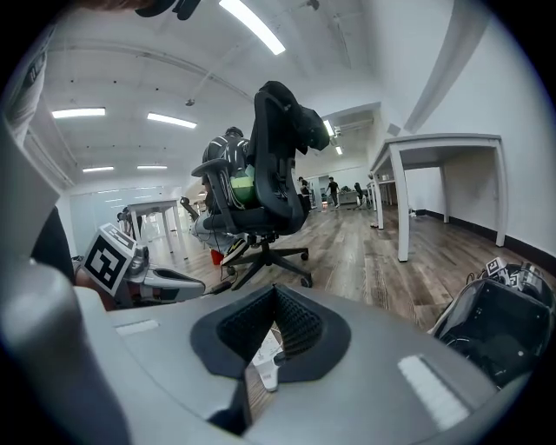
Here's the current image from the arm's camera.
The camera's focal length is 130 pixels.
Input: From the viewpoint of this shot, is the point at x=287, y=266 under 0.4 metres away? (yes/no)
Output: no
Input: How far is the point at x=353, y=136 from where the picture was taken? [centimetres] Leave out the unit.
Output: 425.9
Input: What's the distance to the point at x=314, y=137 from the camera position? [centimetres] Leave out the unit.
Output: 63.3
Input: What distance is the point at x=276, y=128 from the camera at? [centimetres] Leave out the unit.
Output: 60.4
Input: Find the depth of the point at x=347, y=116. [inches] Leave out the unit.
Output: 120.8
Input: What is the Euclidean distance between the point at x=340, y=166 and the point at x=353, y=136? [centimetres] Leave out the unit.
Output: 131.8
